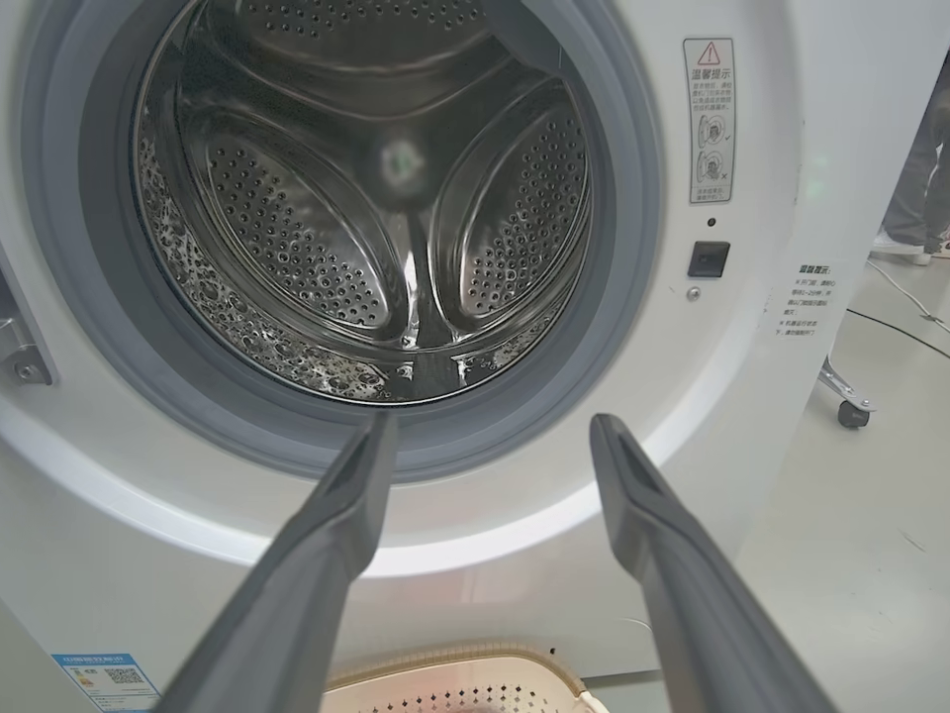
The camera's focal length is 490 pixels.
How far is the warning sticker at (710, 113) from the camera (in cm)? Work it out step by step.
True span: about 7.6 cm
Endpoints: (708, 39), (714, 201)
Span in pixels = sqrt((714 - 708)^2 + (201 - 39)^2) = 162 px
Depth = focal length * true span / span in pixels = 490 * 7.6 / 162 = 23.0 cm
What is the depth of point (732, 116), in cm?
23.9
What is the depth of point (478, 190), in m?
0.546
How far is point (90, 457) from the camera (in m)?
0.284
